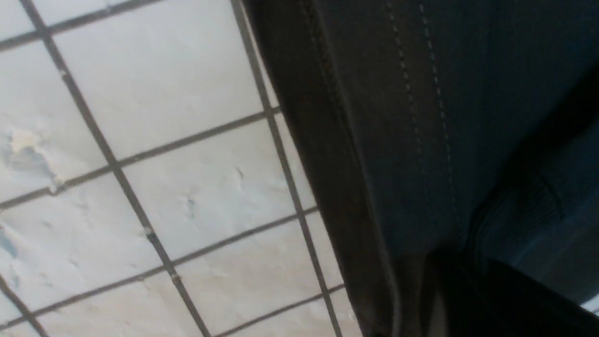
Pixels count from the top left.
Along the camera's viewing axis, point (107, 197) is 13.3 centimeters out.
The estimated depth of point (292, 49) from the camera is 12.2 centimeters.
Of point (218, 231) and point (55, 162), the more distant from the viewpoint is point (218, 231).
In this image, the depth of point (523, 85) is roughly 14.4 centimeters.
